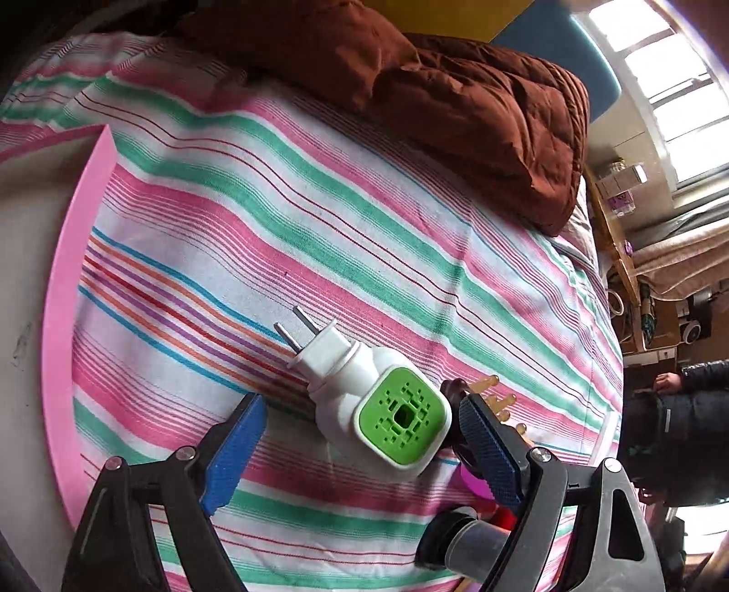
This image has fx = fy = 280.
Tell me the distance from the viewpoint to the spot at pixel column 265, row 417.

around 11 centimetres

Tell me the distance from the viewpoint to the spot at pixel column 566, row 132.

around 23 centimetres

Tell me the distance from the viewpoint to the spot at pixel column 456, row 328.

around 19 centimetres

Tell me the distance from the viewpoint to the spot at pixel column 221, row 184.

around 12 centimetres

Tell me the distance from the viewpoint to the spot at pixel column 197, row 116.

around 13 centimetres

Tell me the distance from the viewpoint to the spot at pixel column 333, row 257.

around 15 centimetres

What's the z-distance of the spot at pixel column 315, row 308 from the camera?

around 14 centimetres

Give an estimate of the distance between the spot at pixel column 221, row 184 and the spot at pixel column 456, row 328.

around 17 centimetres

